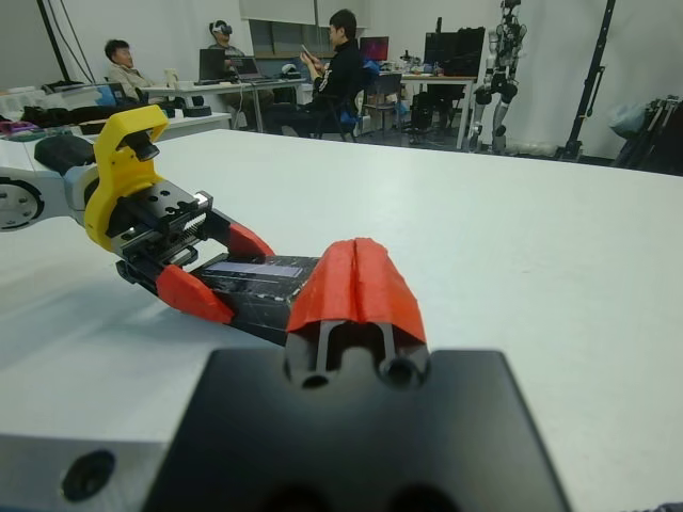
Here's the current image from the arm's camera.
Euclidean distance pixel (x=59, y=432) to pixel (x=434, y=84) (millimeters) ... 3620
pixel (x=73, y=345) distance from lens (millimeters) ... 216
depth at pixel (x=434, y=84) (millimeters) ... 3070
sensor-to-pixel (x=179, y=200) distance (millimeters) ... 229
less depth (pixel (x=59, y=432) vs pixel (x=54, y=342)) ... pixel (x=59, y=432)
pixel (x=518, y=100) or pixel (x=592, y=428) farther away ... pixel (x=518, y=100)
